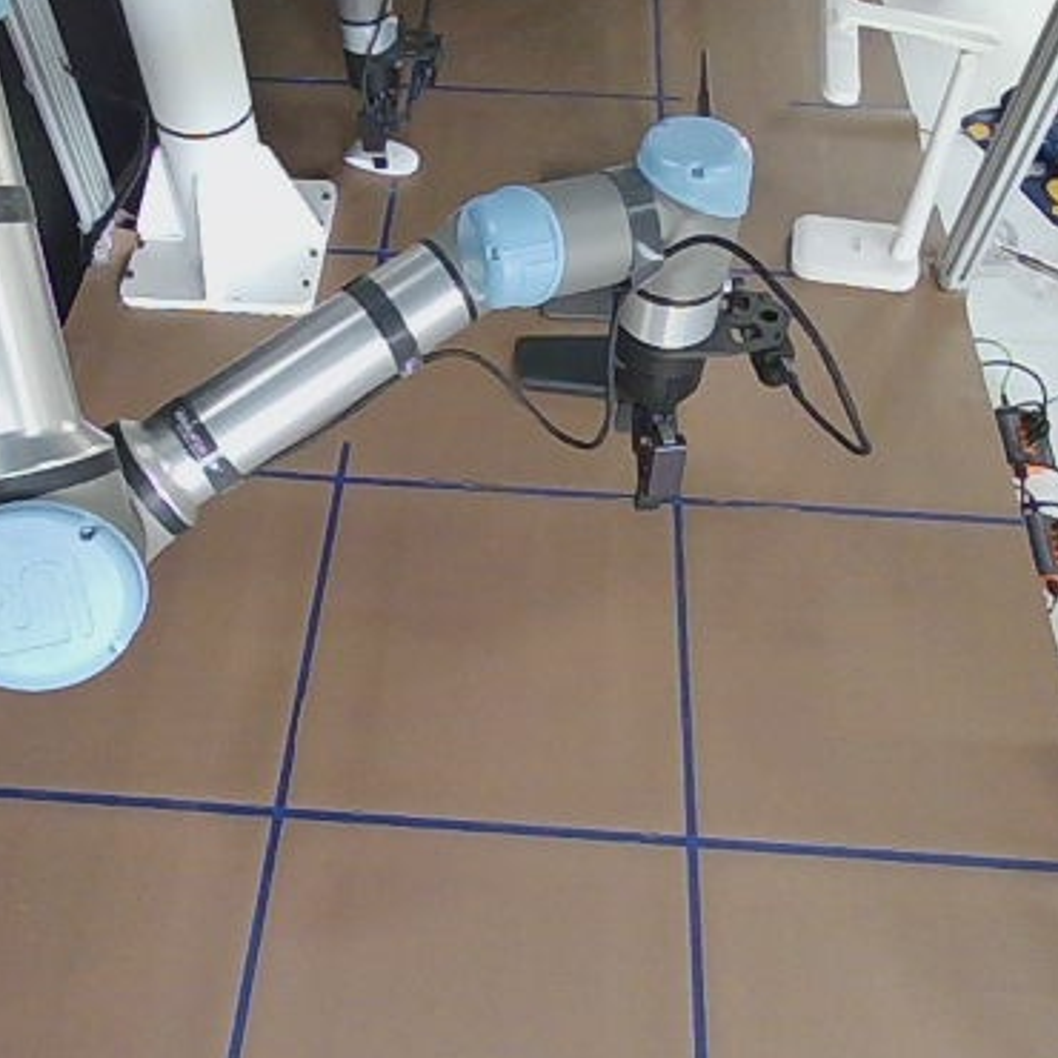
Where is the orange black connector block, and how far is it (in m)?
(1050, 498), 1.358 m
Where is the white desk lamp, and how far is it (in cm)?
(862, 253), 144.8 cm
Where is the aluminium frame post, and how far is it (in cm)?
(956, 267), 140.8 cm
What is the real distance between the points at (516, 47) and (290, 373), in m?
1.241
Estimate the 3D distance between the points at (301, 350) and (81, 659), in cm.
27.9
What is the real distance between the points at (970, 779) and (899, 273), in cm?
71.1
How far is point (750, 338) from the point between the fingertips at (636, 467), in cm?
17.3
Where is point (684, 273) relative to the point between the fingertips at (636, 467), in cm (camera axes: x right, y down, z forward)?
0.2, -12.3, -21.3
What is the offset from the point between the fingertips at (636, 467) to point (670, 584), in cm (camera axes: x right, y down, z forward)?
7.2, 11.8, 23.1
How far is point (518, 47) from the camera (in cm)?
178.2
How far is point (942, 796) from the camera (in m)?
1.034
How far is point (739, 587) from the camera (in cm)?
117.1
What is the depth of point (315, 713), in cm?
108.4
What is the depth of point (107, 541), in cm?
59.6
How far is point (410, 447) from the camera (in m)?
1.278
